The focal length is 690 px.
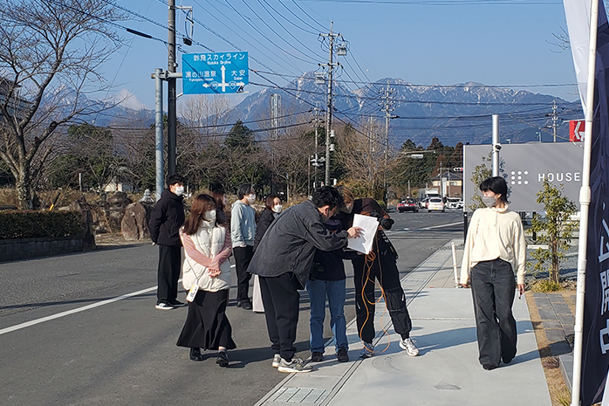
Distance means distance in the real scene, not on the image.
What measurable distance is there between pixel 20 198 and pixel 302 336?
624 inches

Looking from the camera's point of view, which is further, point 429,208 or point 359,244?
point 429,208

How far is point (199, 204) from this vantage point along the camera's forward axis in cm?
687

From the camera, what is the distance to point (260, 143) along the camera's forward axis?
188 ft

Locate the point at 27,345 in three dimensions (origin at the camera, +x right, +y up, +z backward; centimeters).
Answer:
(-307, -158, -761)

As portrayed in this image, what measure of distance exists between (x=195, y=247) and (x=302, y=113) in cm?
6192

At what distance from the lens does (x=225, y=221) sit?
286 inches

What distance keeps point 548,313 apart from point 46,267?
10.6 m

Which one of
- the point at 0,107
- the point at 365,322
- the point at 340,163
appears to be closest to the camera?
the point at 365,322

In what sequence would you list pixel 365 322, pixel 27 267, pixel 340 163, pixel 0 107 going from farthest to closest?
pixel 340 163 → pixel 0 107 → pixel 27 267 → pixel 365 322

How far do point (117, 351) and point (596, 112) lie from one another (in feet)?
17.7

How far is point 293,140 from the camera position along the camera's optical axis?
5785 cm

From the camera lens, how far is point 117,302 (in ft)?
34.3

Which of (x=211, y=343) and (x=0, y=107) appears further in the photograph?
(x=0, y=107)

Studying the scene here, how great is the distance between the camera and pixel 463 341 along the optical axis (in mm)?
7671

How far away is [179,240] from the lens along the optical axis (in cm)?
977

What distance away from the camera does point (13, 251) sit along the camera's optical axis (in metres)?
16.6

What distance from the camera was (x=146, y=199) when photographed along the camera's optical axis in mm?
24637

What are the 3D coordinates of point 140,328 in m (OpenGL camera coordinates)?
(-2.04, -1.56, -8.54)

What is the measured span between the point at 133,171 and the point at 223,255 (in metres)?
35.6

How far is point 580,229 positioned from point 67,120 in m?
20.0

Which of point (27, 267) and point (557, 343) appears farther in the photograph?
point (27, 267)

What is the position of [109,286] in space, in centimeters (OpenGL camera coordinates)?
(-344, -148, -1211)
